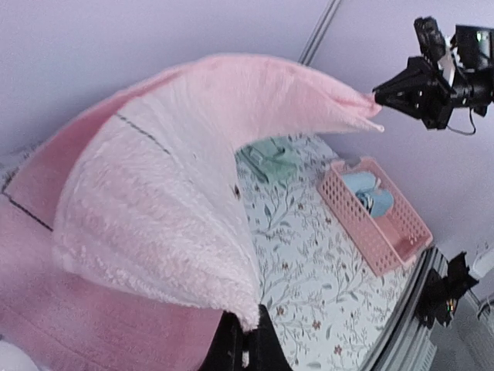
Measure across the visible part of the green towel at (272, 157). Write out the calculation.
True size ≈ 10.9 cm
Endpoints: (253, 171), (290, 146)
Size in the image = √((290 − 253)² + (171 − 146)²) = 45 px
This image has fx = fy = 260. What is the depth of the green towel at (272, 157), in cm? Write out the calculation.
Depth = focal length × true size / size in the image = 260 × 10.9 / 45 = 63.0 cm
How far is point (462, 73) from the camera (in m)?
0.231
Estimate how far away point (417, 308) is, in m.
0.486
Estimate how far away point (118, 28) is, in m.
0.393
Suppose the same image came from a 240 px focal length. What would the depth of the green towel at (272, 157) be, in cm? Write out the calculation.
Depth = focal length × true size / size in the image = 240 × 10.9 / 45 = 58.1 cm
